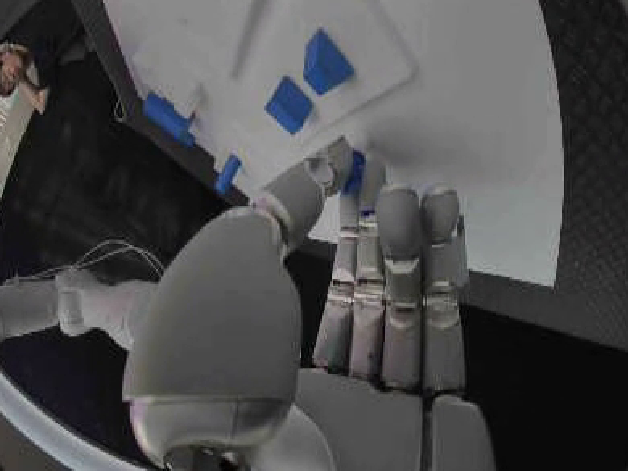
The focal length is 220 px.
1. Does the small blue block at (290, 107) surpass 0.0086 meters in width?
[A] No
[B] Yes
B
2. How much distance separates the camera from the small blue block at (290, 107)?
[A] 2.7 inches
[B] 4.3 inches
B
